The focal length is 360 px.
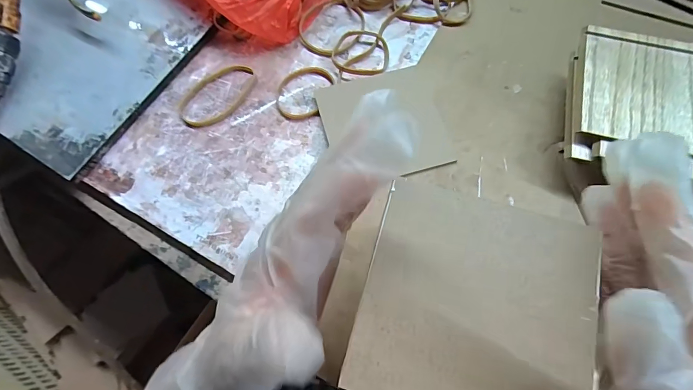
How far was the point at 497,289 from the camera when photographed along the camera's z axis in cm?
17.6

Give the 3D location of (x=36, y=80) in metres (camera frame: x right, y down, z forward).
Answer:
(-0.303, -0.112, 0.352)

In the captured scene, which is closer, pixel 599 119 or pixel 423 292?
pixel 423 292

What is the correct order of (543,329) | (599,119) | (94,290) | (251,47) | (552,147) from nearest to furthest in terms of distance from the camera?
(543,329) → (599,119) → (552,147) → (251,47) → (94,290)

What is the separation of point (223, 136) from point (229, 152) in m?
0.018

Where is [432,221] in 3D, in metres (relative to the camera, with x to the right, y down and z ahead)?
(0.045, 0.014, 0.190)

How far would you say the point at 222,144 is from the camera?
13.14 inches

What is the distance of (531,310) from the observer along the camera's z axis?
6.77 inches

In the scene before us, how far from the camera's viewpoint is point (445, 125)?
0.331m

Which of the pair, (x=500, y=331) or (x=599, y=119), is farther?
(x=599, y=119)

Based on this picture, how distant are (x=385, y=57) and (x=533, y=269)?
0.855ft

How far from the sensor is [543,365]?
164mm

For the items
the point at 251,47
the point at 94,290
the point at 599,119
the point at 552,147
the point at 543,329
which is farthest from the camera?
the point at 94,290

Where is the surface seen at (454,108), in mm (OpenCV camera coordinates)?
(102, -81, 340)

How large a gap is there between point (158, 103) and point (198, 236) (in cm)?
14.6

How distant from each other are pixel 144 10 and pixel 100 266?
52.2 cm

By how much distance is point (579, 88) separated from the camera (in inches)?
11.63

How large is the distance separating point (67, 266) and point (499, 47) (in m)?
0.824

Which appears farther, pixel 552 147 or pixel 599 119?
pixel 552 147

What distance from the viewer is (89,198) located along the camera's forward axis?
34.1cm

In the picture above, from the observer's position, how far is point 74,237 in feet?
2.288

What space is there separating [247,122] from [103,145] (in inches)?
5.31

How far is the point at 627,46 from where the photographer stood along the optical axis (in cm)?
30.1
